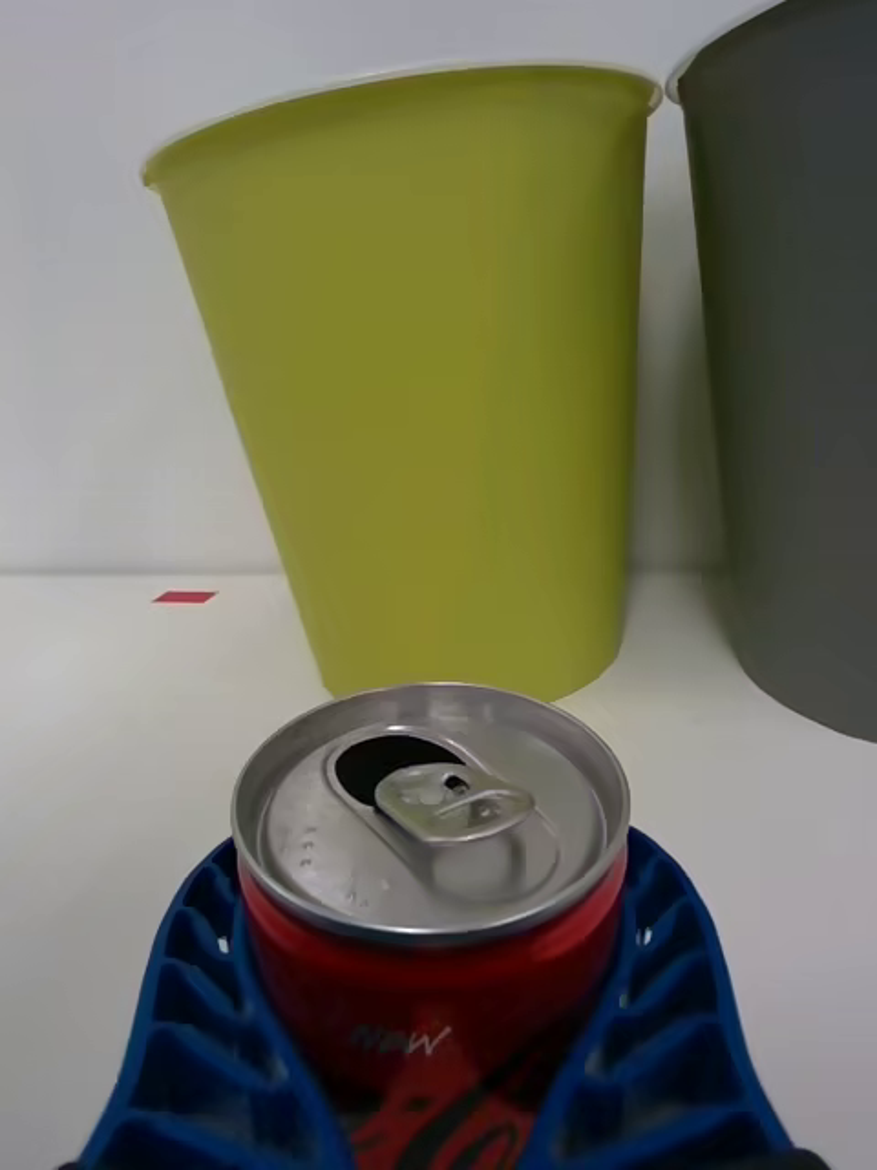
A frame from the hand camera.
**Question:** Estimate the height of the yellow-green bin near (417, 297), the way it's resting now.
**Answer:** It's 22.6 cm tall.

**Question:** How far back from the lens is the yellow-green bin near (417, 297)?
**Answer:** Close to 23.3 cm.

